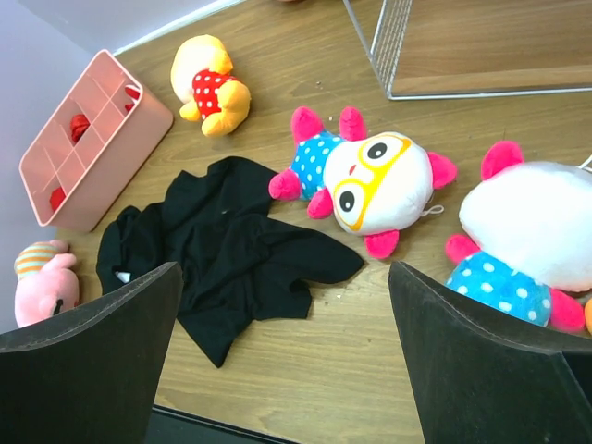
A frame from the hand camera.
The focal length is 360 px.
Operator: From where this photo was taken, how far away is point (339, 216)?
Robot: 39.4 centimetres
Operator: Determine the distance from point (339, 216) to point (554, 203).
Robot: 19.3 centimetres
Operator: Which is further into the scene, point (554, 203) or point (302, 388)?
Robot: point (302, 388)
